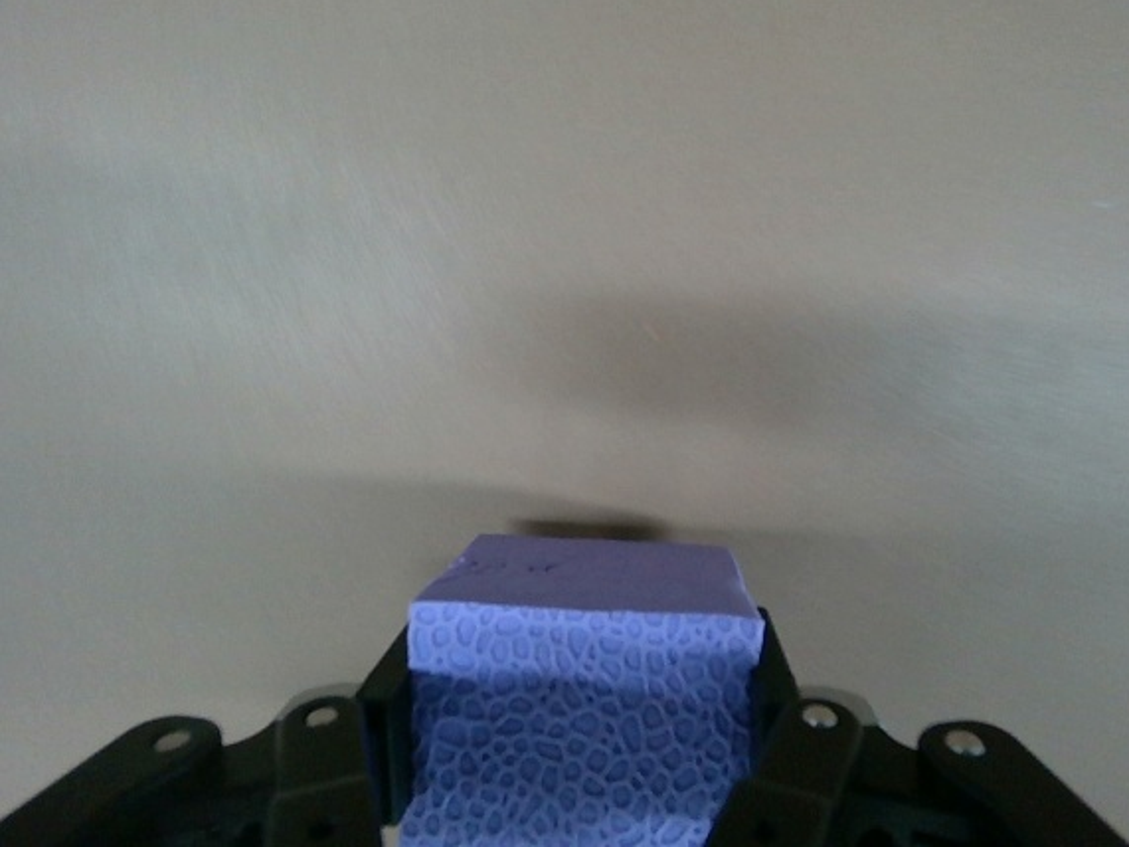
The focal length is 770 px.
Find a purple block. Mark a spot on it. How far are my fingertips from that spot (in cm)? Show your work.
Where the fingertips would meet: pixel (590, 670), depth ≈ 16.4 cm
Purple block: pixel (582, 717), depth ≈ 12.7 cm
Forward = object depth - fingertip depth = 12.7 - 16.4 = -3.7 cm
Right of the fingertips ≈ 0.1 cm
Down from the fingertips ≈ -0.6 cm
Straight-line distance = √(forward² + right² + down²) = √((-3.7)² + 0.1² + (-0.6)²) = 3.7 cm
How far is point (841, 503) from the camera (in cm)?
20.6
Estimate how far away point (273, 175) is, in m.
0.190
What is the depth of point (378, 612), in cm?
20.1
